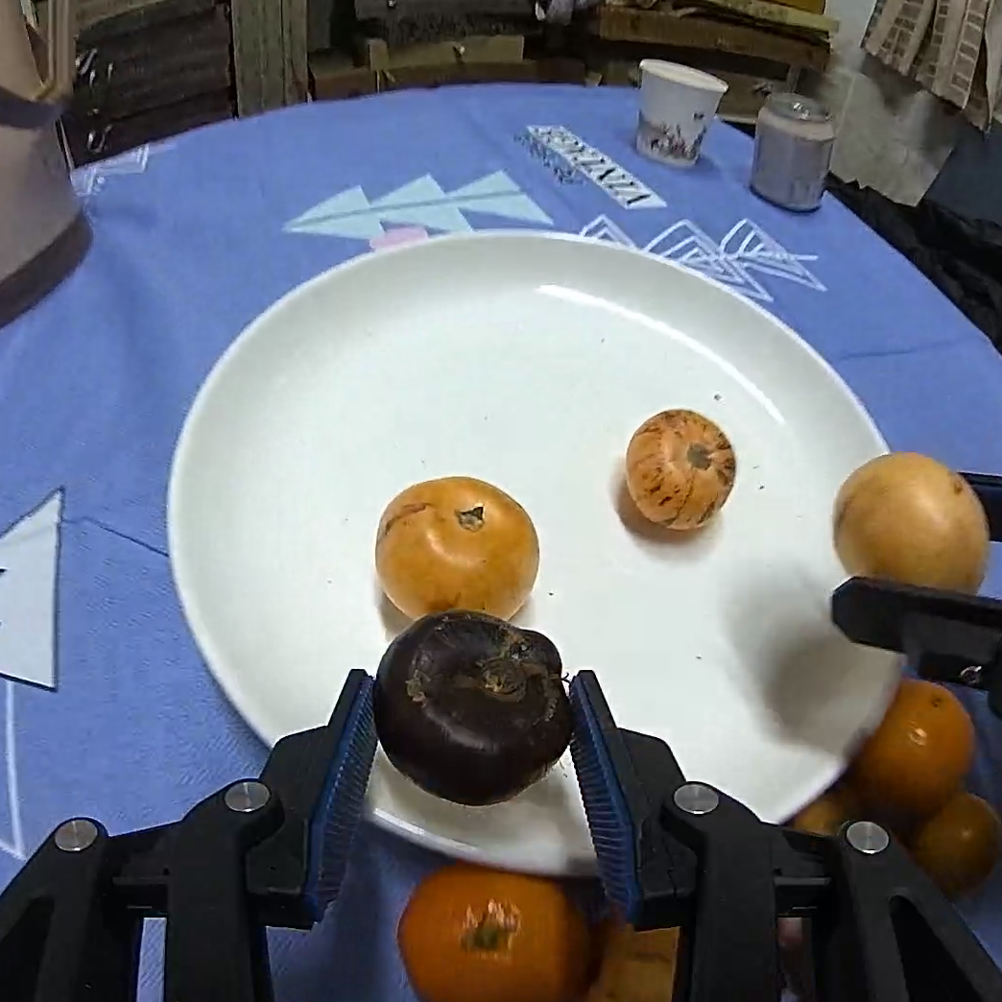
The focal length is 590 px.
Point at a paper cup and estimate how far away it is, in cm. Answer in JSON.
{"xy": [679, 114], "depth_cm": 35.8}
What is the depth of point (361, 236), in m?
0.309
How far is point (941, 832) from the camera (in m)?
0.120
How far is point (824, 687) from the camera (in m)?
0.157
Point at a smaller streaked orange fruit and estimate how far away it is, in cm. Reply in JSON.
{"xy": [680, 469], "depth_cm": 17.7}
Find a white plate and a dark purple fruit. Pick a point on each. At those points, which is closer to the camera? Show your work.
White plate: at (472, 345), depth ≈ 24.3 cm
Dark purple fruit: at (472, 709), depth ≈ 10.5 cm
Compare the depths: 10.5 < 24.3
Closer: dark purple fruit
